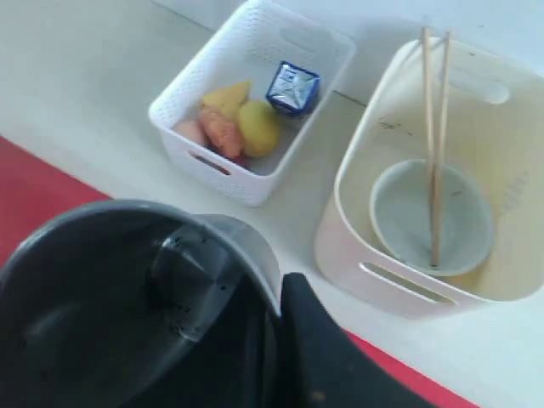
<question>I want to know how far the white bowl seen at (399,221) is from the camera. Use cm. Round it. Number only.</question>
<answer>47</answer>
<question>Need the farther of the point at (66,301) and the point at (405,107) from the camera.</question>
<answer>point at (405,107)</answer>
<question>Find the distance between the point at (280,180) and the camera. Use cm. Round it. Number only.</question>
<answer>47</answer>
